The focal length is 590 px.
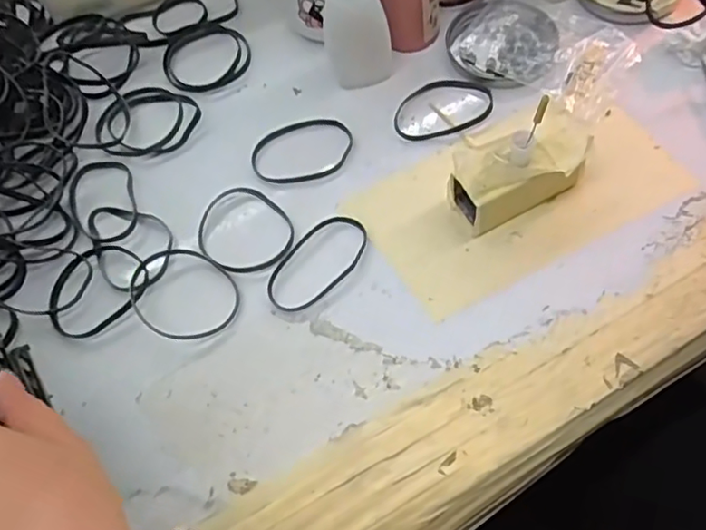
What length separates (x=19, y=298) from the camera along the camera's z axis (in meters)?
0.39

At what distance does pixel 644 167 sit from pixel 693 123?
1.98 inches

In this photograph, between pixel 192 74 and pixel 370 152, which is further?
pixel 192 74

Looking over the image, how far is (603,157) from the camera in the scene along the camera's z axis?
38.2 cm

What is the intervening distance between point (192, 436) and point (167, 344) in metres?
0.06

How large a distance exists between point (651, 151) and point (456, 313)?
176mm

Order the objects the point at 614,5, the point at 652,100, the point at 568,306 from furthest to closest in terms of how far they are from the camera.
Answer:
the point at 614,5 → the point at 652,100 → the point at 568,306

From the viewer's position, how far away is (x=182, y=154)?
17.03 inches

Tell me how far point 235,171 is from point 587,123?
0.780 ft

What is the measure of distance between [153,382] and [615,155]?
0.32m

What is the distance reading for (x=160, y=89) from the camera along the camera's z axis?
1.510ft

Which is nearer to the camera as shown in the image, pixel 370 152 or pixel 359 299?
pixel 359 299

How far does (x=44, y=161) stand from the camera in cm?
43.4

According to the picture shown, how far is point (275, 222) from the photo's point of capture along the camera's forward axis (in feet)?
1.28

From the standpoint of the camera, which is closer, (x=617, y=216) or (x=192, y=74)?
(x=617, y=216)

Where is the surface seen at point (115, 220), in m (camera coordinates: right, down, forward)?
(-0.150, -0.025, 0.410)

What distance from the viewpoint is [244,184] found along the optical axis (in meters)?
0.41

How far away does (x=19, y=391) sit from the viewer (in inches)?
11.47

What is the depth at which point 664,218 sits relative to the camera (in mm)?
354

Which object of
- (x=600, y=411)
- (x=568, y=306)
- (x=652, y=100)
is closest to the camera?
(x=600, y=411)

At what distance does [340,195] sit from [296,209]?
29mm

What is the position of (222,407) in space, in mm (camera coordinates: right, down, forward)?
(-72, 80, 335)

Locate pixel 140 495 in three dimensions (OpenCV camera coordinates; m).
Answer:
(-0.111, 0.122, 0.318)
